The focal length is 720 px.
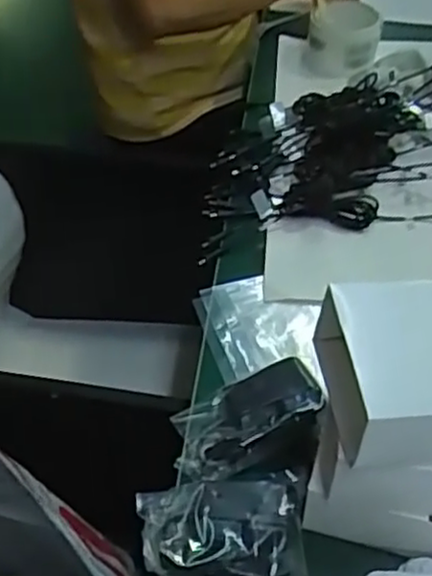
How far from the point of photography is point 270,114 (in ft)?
2.721

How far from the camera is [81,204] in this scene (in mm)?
1138

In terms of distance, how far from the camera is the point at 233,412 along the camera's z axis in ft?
1.826

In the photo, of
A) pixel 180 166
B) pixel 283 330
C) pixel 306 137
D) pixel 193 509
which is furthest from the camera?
pixel 180 166

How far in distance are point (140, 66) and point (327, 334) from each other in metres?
0.714

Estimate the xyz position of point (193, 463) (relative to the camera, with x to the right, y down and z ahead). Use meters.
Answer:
(-0.018, 0.137, 0.553)

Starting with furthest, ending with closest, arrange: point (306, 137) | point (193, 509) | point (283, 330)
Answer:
point (306, 137), point (283, 330), point (193, 509)

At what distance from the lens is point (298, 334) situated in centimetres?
65.1

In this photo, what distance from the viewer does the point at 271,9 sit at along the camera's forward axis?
1030 millimetres

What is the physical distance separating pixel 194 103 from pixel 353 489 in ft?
2.558

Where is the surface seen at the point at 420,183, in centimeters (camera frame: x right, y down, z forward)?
(21.6, -10.8, 78.8)

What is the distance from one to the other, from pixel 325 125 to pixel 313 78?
0.650 feet

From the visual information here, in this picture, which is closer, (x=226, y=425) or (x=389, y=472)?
(x=389, y=472)

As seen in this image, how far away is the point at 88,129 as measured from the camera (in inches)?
47.06

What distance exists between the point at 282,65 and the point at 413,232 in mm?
396

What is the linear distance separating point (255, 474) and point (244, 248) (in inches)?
10.75

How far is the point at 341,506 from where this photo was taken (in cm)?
47.6

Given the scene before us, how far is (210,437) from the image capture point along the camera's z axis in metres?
0.558

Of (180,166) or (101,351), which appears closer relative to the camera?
(180,166)

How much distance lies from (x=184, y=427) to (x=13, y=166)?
0.654 m

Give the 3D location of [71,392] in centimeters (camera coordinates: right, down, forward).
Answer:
(-15.0, 10.9, 74.0)

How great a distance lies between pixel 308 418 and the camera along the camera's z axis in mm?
553

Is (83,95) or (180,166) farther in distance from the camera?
(83,95)
